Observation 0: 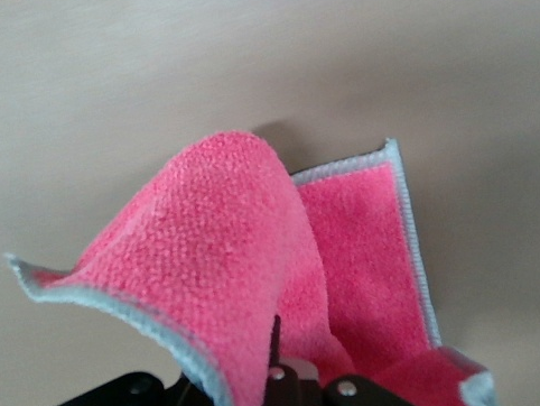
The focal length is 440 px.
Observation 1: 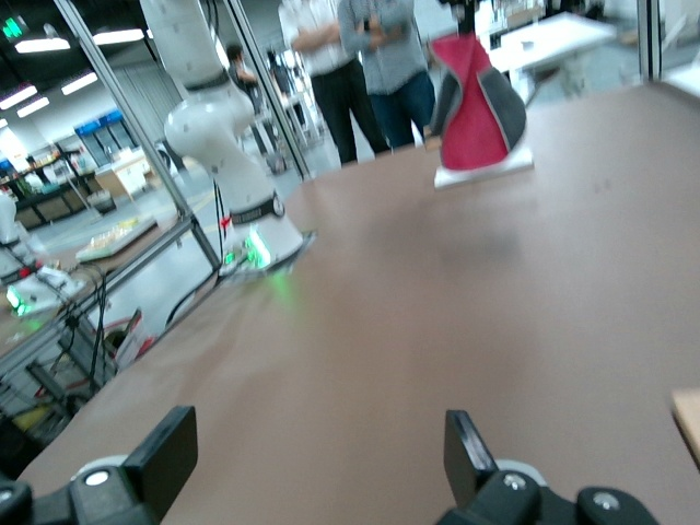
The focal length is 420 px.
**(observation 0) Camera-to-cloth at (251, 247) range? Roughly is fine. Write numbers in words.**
twelve centimetres

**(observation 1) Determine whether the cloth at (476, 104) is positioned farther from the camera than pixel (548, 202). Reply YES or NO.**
NO

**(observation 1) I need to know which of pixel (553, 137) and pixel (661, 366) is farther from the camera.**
pixel (553, 137)

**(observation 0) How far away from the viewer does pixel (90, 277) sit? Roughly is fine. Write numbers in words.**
ten centimetres

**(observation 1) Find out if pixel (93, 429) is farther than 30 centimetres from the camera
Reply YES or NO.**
YES

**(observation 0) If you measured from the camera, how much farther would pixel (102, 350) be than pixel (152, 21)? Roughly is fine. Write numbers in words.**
six centimetres

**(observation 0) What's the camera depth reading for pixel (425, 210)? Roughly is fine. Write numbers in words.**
nineteen centimetres

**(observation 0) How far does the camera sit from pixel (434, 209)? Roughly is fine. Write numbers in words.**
nineteen centimetres

